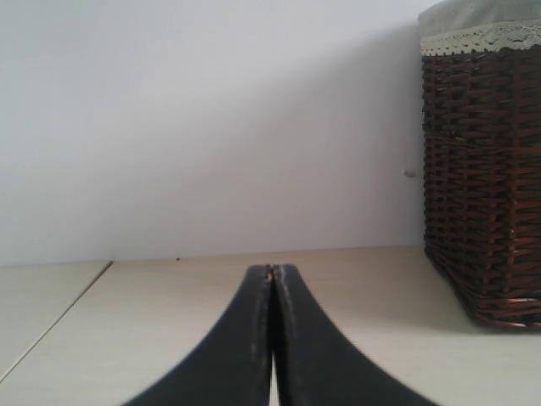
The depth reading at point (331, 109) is 61.1 centimeters.
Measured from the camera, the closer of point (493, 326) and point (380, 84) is point (493, 326).
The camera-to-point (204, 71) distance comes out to 59.9 centimeters.
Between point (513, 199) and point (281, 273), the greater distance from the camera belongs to point (513, 199).
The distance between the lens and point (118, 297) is 59.1 centimeters.
